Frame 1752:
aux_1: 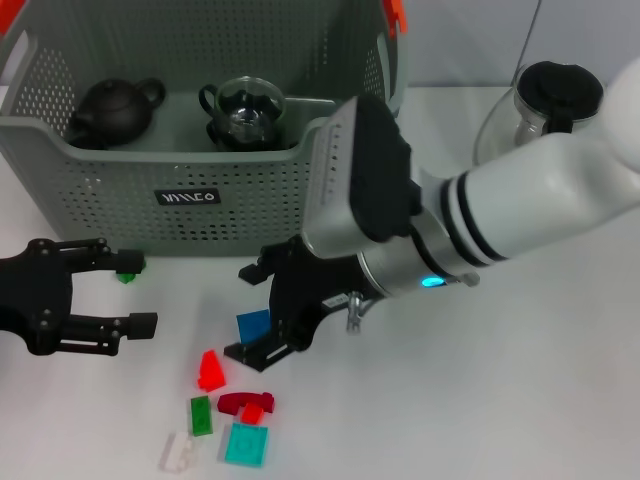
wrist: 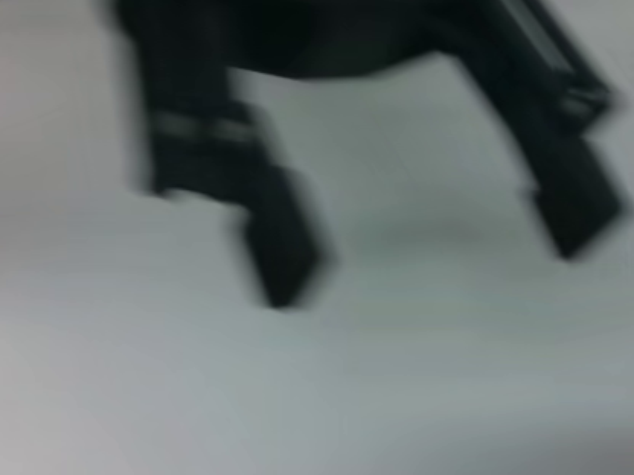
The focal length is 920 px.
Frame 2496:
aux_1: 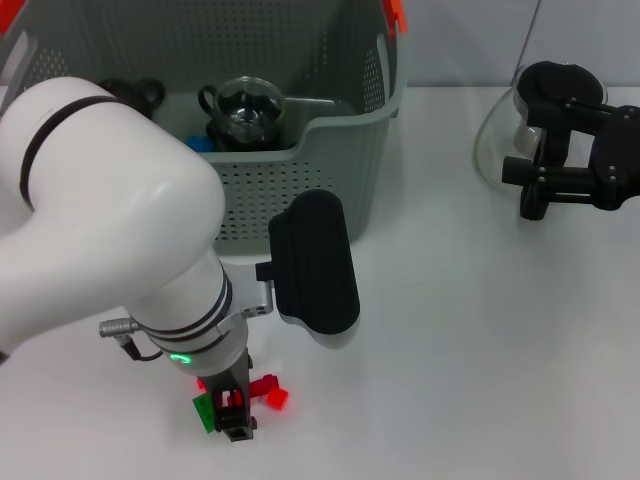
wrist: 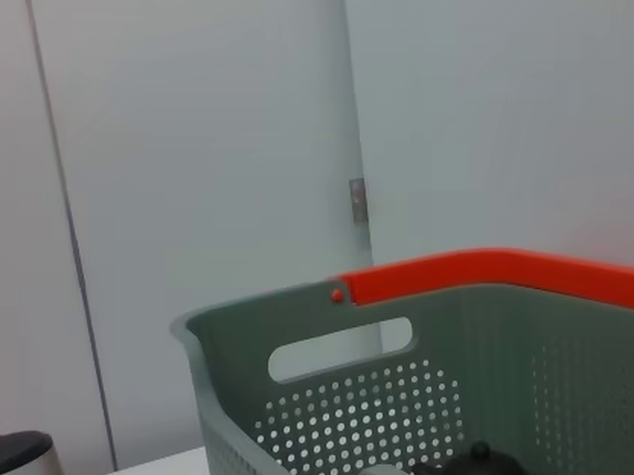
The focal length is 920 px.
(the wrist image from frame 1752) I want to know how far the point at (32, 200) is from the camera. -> 16.3in
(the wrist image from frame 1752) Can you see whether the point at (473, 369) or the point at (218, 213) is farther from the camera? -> the point at (218, 213)
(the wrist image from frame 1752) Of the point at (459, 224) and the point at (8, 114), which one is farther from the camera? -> the point at (8, 114)
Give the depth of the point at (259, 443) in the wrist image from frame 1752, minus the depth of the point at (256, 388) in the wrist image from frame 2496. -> -10.9in
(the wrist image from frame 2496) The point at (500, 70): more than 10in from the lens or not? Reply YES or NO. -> YES
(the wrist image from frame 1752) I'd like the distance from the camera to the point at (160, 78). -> 7.8in
